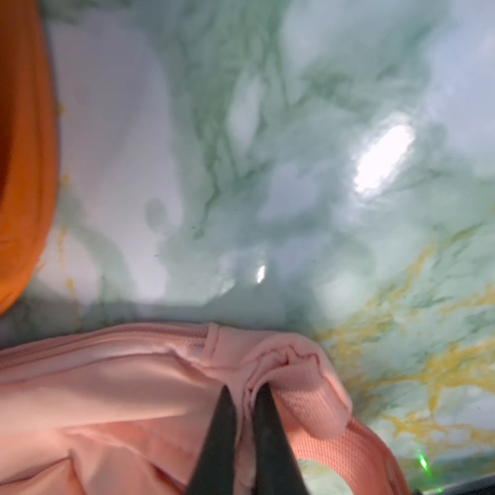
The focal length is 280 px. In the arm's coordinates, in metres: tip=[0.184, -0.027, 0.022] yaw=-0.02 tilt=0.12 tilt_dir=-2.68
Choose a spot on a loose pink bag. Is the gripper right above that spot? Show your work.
Loose pink bag: at (36, 408)
Spot straight below the gripper: (240, 352)
Offset right in the image ~ -0.073 m
Offset up in the image ~ -0.008 m
Image right, in the arm's axes = (cos(yaw), sin(yaw)) = (cos(-0.02), sin(-0.02)) = (1.000, -0.020)
Image up, in the arm's axes = (-sin(yaw), cos(yaw)) = (0.020, 1.000)
Move = offset right * image right + offset up * image up = -0.073 * (1.000, -0.020) + (-0.008) * (0.020, 1.000) = (-0.073, -0.007) m
Target = tip + move = (0.184, -0.027) + (-0.073, -0.007) = (0.111, -0.034) m
Distance to move = sqrt((-0.073)**2 + (-0.007)**2) = 0.073 m
Lined up (within 0.02 m)? 0.073 >= 0.02, so no
